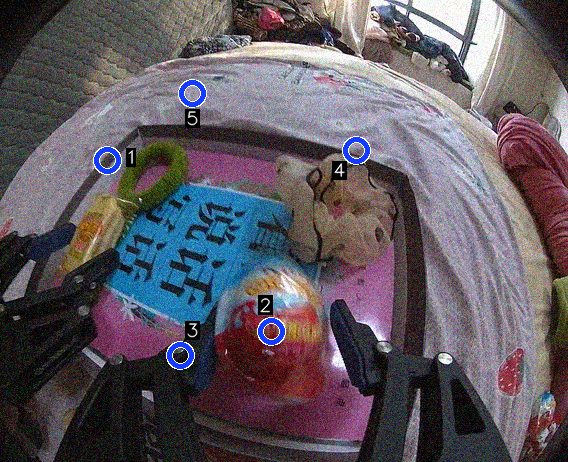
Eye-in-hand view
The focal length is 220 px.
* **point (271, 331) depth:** 7.9 cm.
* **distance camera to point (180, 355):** 6.5 cm.
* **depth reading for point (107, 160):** 16.4 cm.
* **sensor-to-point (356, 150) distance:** 21.4 cm.
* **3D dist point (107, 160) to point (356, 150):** 27.6 cm.
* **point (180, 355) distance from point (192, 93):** 39.3 cm.
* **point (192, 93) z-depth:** 28.3 cm.
